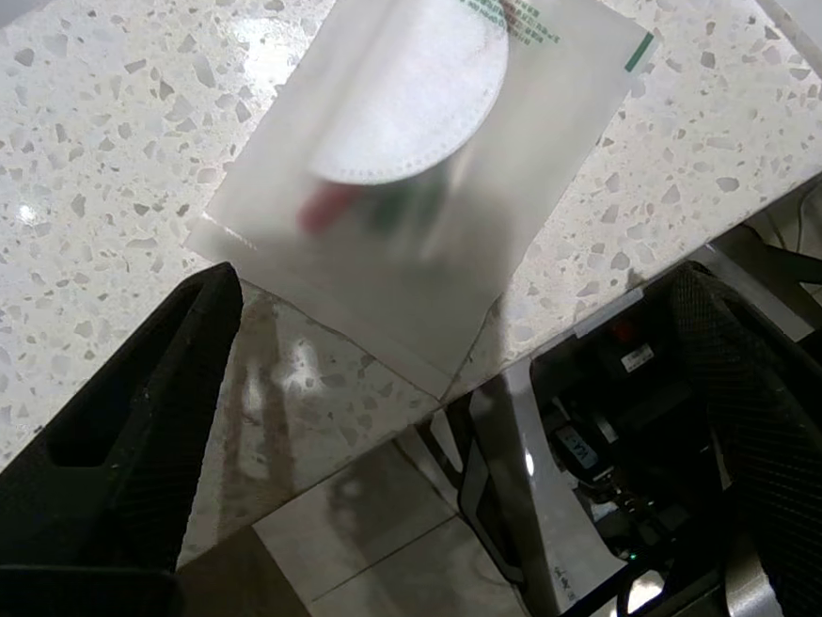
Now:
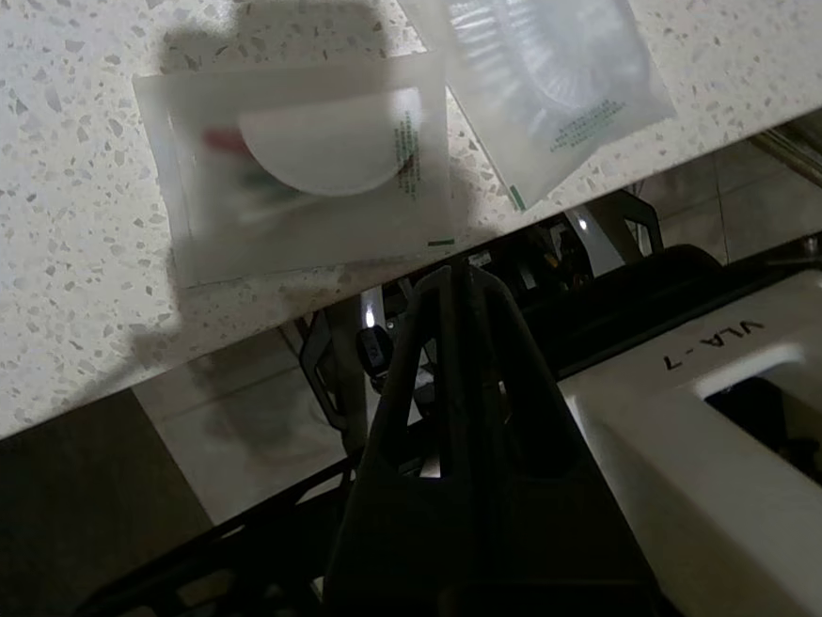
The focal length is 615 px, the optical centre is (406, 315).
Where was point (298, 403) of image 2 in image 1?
[457, 562]
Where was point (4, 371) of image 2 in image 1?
hidden
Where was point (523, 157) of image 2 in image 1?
out of view
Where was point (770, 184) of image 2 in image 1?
out of view
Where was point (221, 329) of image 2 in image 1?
[447, 371]
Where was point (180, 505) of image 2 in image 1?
out of view
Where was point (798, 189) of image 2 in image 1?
out of view
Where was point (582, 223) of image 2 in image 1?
[748, 296]
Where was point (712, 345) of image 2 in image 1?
out of view
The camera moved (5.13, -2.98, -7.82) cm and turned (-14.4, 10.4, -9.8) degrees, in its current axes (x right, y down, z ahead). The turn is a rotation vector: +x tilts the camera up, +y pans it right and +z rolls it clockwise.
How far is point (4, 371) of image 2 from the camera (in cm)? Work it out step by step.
Match in image 1: hidden, so can't triangulate
Estimated depth: about 21.4 cm
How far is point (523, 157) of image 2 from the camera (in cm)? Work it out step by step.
Match in image 1: out of view, so can't triangulate
Estimated depth: about 21.7 cm
